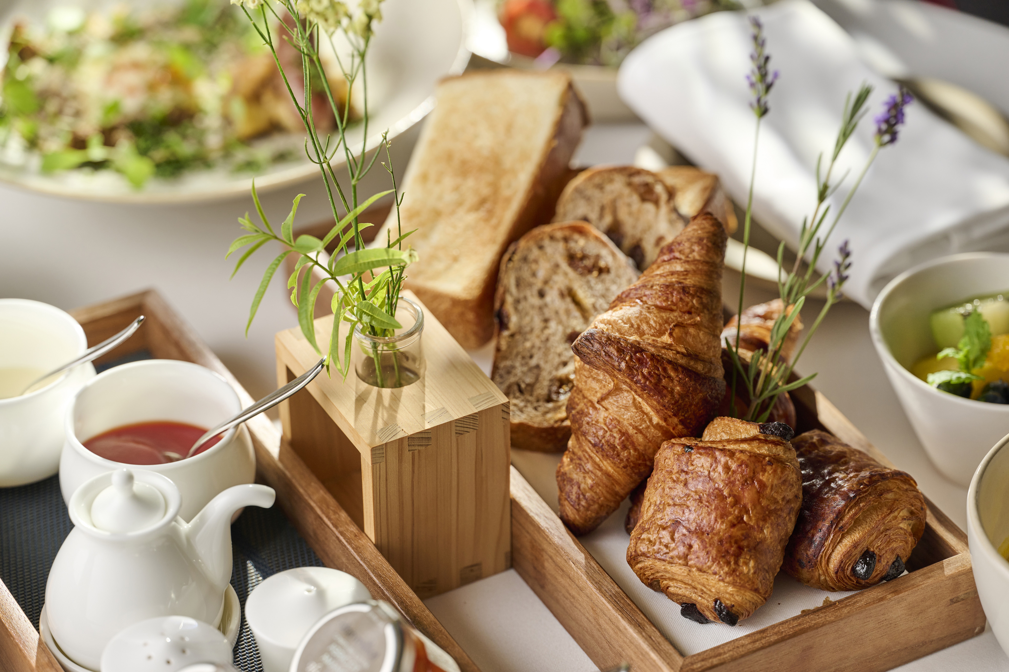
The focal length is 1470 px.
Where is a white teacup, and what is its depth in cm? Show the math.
Pixel: (150, 406)
Endpoints: (68, 412), (251, 442)
Size in pixels = sqrt((251 - 68)^2 + (442 - 412)^2) = 185 px
Physical size: about 7.3 cm
Distance = focal length * physical size / size in pixels = 1470 * 7.3 / 185 = 58.0 cm
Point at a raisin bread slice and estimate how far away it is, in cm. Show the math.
Pixel: (550, 322)
Endpoints: (520, 447), (574, 222)
Size in pixels = sqrt((574 - 520)^2 + (447 - 222)^2) = 231 px
Physical size: about 10.3 cm
Distance = focal length * physical size / size in pixels = 1470 * 10.3 / 231 = 65.5 cm
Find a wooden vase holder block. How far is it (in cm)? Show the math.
Pixel: (410, 459)
Endpoints: (298, 329), (500, 570)
Size in pixels = sqrt((500 - 298)^2 + (570 - 329)^2) = 314 px
Physical size: about 11.9 cm
Distance = focal length * physical size / size in pixels = 1470 * 11.9 / 314 = 55.7 cm
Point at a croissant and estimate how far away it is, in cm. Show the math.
Pixel: (645, 376)
Endpoints: (572, 530), (714, 219)
Size in pixels = sqrt((714 - 572)^2 + (530 - 219)^2) = 342 px
Physical size: about 12.8 cm
Distance = focal length * physical size / size in pixels = 1470 * 12.8 / 342 = 55.0 cm
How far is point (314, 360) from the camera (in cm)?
56.6
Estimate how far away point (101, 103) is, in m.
0.836
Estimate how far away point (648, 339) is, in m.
0.542
